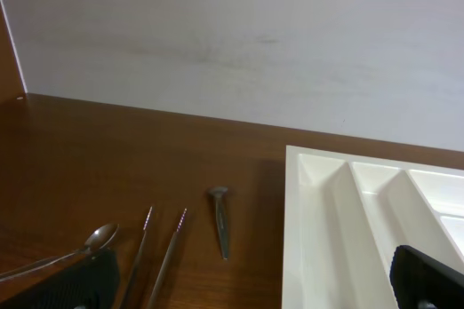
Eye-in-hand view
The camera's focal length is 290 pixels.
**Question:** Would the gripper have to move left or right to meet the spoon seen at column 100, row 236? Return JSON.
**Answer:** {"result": "left"}

